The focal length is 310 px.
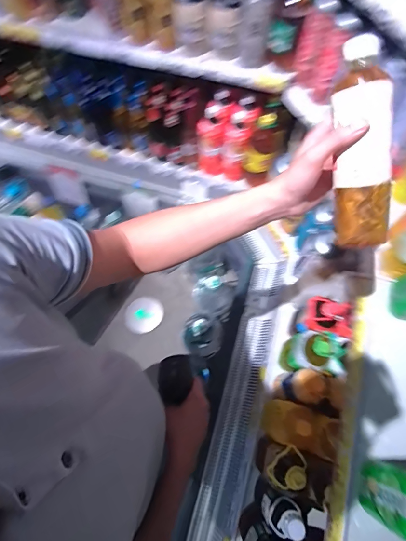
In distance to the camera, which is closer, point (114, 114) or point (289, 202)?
point (289, 202)

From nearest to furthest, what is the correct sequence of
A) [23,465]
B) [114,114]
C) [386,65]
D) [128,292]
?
[23,465] < [386,65] < [114,114] < [128,292]

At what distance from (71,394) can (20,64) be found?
1578 millimetres

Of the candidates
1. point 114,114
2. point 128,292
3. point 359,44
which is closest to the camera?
point 359,44

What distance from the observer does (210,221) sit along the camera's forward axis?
42.5 centimetres

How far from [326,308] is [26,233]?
30.69 inches

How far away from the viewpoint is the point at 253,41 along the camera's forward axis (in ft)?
3.13

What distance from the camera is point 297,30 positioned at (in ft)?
2.94

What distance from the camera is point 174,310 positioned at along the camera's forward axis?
1.62 metres

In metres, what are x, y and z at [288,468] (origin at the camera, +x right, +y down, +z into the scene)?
(0.201, 0.464, 0.726)

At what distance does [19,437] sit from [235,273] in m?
1.50

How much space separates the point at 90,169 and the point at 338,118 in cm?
133.4

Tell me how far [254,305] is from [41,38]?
4.230 feet

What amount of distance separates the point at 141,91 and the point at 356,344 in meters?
1.17

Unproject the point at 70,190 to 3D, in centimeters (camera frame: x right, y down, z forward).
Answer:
(-63.6, -38.3, 148.8)

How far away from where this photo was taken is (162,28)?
99.9 cm

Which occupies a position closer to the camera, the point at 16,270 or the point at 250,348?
the point at 16,270

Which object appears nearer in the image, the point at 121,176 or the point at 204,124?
the point at 204,124

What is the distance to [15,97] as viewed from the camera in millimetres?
1364

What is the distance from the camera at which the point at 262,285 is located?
52.04 inches

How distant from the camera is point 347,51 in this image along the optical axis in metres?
0.33

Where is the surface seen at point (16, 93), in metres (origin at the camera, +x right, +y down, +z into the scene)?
(-0.806, -0.763, 1.337)

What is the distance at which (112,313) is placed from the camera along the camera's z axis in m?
1.60
